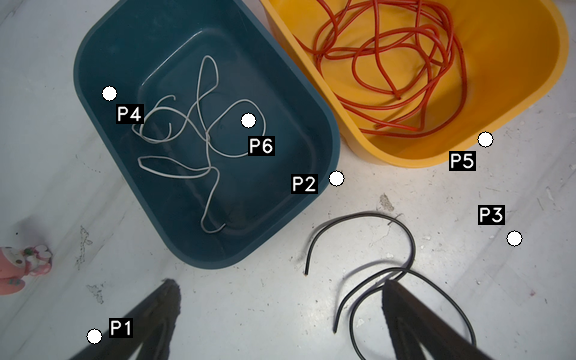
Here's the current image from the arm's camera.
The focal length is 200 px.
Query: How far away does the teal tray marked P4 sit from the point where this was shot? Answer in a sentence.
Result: I'd estimate 208 millimeters.
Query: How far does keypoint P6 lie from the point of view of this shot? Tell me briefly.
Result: Approximately 227 millimeters.
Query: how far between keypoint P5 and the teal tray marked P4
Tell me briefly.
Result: roughly 382 millimeters
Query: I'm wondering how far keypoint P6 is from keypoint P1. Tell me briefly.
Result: ~292 millimeters
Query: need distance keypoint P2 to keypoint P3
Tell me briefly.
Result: Estimated: 170 millimeters.
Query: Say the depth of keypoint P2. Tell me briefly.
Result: 214 millimeters.
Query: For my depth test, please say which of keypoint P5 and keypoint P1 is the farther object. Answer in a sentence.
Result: Keypoint P1 lies farther out.
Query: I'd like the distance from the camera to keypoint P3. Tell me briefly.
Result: Somewhere near 189 millimeters.
